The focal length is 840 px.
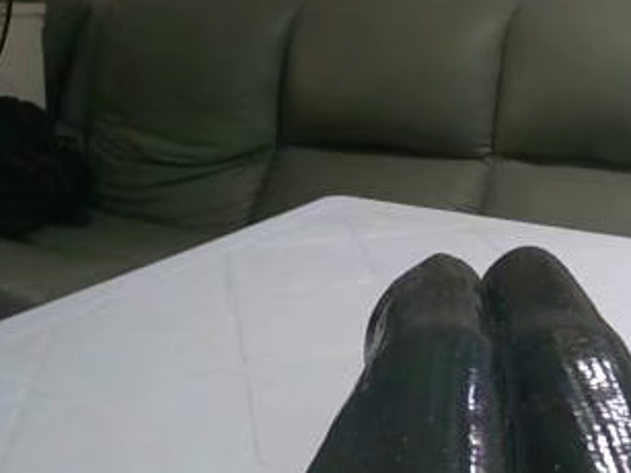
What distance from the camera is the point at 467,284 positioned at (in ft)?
0.291

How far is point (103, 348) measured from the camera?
19.61 inches

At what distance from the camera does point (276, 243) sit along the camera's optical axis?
712 mm

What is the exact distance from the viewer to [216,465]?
37.6 centimetres

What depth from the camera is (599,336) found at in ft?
0.239

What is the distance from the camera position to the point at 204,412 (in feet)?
1.385

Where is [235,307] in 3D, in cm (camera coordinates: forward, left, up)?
(56.2, 5.2, -4.7)

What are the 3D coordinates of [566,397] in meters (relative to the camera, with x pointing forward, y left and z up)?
(0.065, -0.020, -0.013)

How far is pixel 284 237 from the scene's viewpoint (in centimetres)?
72.6

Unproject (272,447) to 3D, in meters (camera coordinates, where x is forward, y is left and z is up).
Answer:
(0.390, 0.019, -0.097)

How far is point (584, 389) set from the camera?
0.066 m

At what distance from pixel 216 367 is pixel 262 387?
1.41 inches

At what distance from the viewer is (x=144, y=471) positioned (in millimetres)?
371
